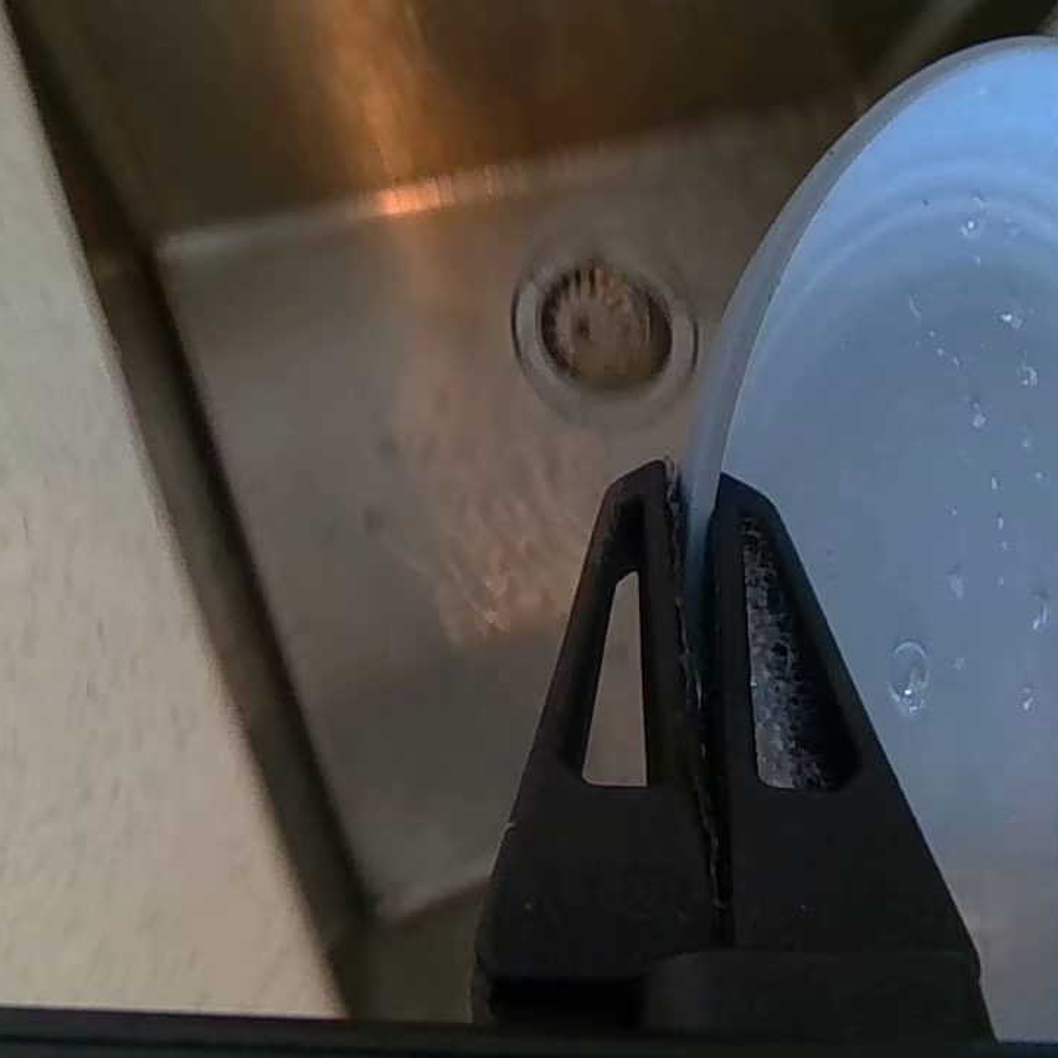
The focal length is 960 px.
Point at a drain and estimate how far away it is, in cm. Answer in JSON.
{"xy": [603, 325], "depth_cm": 61.7}
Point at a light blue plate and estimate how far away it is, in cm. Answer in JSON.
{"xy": [1021, 406], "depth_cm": 19.2}
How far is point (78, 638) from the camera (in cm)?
27.9
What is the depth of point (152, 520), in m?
0.293
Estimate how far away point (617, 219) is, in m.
0.634
